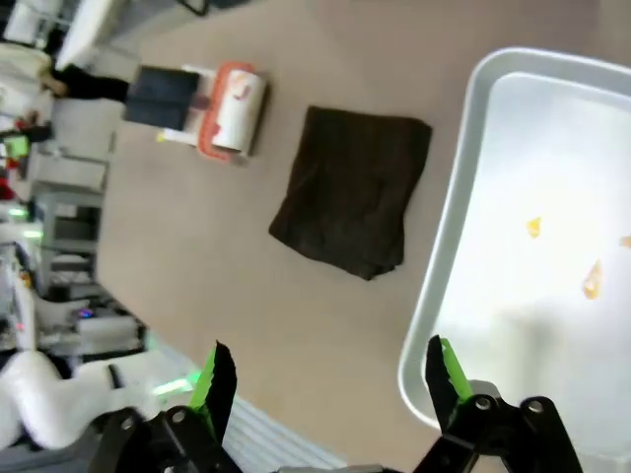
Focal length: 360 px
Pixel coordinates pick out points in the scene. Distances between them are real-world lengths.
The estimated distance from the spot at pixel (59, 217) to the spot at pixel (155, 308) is 177.0 cm.
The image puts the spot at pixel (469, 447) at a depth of 7.3 cm.
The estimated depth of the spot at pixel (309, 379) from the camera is 40.2 cm.
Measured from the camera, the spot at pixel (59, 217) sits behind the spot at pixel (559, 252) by 154.0 cm.
